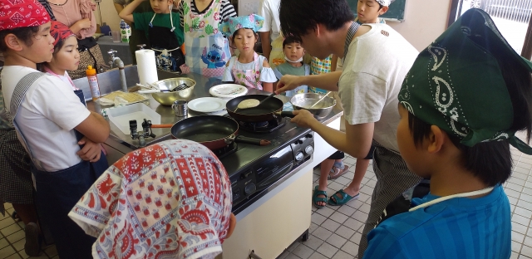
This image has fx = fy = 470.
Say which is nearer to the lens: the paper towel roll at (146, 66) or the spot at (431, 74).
the spot at (431, 74)
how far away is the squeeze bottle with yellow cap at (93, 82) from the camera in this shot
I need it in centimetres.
about 253.3 centimetres
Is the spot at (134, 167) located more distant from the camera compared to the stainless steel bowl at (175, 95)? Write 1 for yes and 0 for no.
0
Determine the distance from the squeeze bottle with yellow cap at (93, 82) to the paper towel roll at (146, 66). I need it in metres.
about 0.299 metres
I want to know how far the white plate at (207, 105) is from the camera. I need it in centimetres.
about 244.5 centimetres
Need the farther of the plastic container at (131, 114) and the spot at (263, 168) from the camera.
the plastic container at (131, 114)
